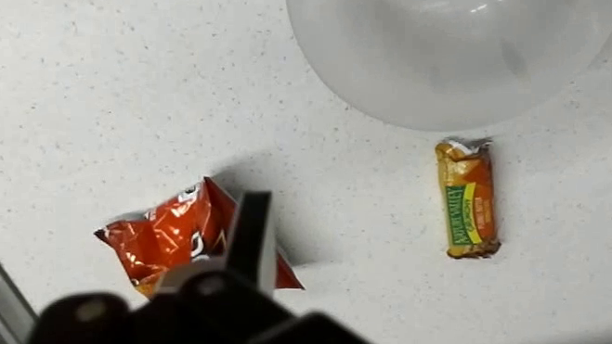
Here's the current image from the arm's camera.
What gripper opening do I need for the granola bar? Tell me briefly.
In reality, the granola bar is 0.041 m wide.
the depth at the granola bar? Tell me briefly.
Seen from the camera, the granola bar lies at a depth of 0.545 m.
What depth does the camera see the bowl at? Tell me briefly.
Looking through the camera, the bowl is about 0.456 m away.
